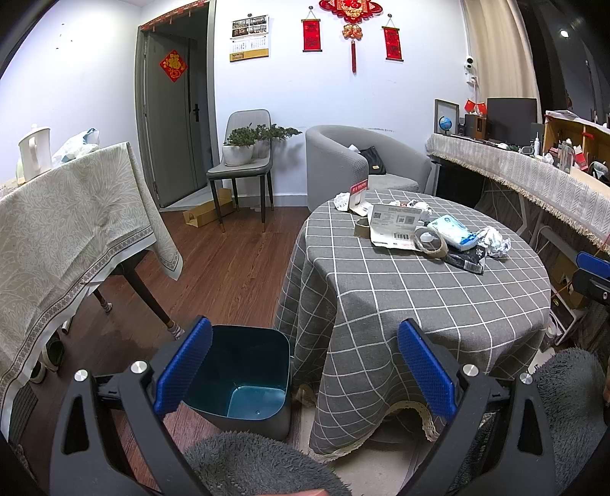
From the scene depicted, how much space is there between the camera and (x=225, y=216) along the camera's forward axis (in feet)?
6.01

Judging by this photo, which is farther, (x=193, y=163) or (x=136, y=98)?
(x=193, y=163)

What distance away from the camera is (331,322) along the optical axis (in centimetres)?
37.3

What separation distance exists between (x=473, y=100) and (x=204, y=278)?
96.84 inches

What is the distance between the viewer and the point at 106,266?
40.9 cm

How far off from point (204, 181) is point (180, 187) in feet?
1.38

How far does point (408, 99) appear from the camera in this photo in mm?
1418

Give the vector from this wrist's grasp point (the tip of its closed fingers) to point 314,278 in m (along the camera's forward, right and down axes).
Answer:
(0.207, 0.017, 0.002)

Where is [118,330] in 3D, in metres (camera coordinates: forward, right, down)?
(0.793, -0.860, 0.360)

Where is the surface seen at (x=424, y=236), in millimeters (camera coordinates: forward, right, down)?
(364, 208, -28)

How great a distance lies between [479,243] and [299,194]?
67.03 inches

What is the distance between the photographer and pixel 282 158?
1778mm

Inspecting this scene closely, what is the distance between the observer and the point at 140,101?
4.916 ft

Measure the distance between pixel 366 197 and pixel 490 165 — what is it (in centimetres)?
100.3

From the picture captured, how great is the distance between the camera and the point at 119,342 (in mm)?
736

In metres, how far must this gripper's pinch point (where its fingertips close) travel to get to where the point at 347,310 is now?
0.14

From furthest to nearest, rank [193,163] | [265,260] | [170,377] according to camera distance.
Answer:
[193,163] > [265,260] > [170,377]

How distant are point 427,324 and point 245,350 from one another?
0.48 m

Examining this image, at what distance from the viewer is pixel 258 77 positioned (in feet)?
4.67

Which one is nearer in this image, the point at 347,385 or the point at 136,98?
the point at 347,385

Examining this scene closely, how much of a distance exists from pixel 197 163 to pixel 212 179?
4.782 ft

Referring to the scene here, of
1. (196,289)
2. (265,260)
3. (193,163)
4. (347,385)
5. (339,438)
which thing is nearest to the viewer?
(347,385)

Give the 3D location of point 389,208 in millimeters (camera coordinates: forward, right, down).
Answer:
(321, 125, -65)

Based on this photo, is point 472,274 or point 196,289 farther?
point 196,289

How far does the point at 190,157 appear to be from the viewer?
2.40 m

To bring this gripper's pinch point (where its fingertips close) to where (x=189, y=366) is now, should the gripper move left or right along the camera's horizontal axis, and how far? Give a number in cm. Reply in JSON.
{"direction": "left", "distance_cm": 4.7}

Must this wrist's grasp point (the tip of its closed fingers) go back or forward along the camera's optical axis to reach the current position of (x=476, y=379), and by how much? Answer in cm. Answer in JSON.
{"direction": "back", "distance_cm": 7.4}
